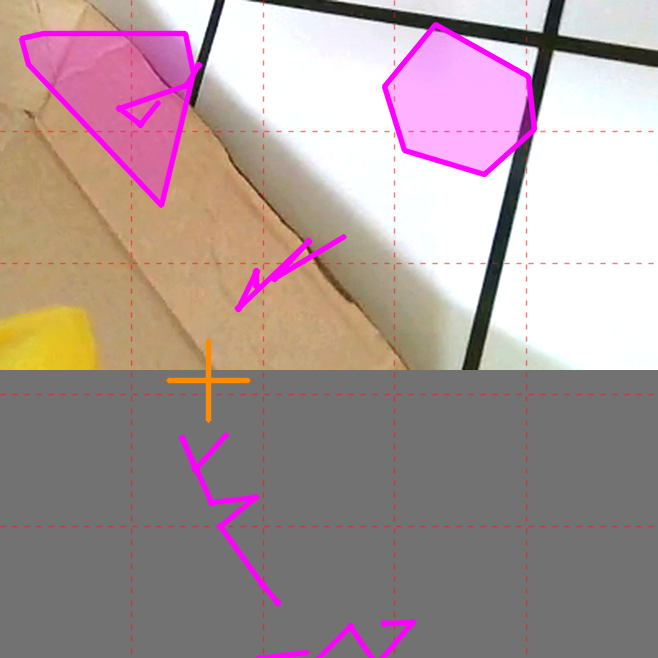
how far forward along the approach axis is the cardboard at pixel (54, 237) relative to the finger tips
0.099 metres.
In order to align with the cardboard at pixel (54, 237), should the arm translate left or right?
Left.
